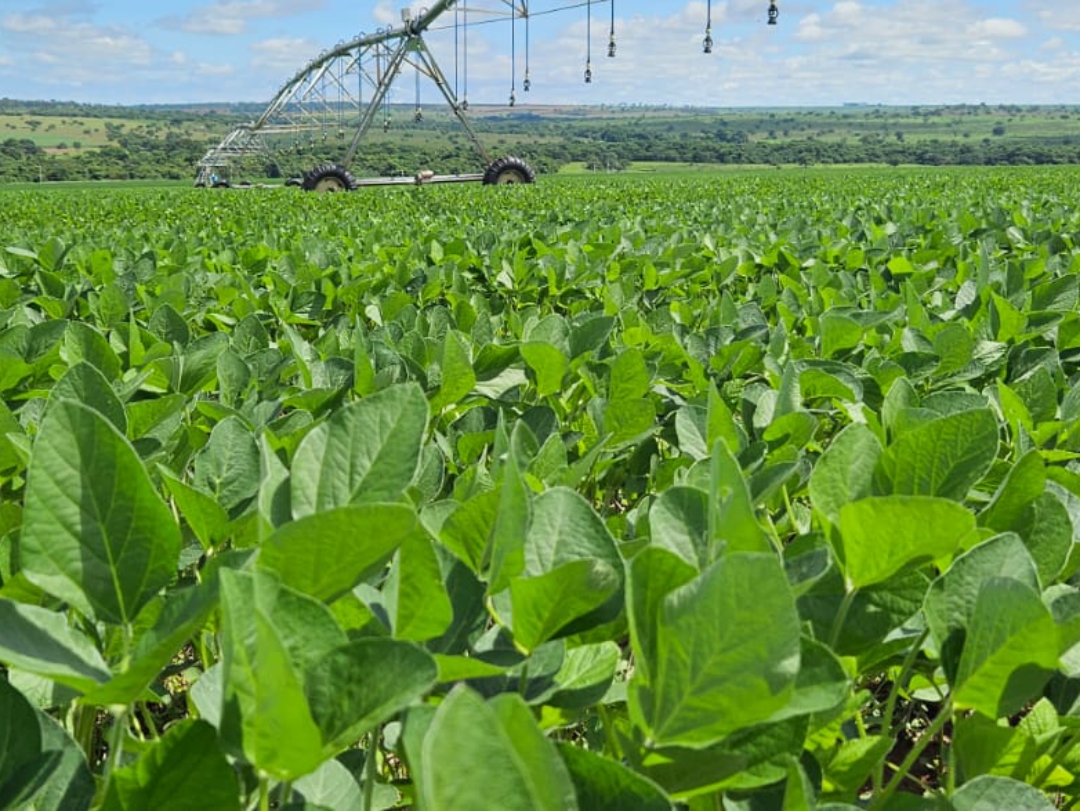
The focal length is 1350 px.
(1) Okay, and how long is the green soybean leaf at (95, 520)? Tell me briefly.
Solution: around 0.100 metres
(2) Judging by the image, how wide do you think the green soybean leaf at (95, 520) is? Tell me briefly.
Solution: Approximately 0.064 metres.
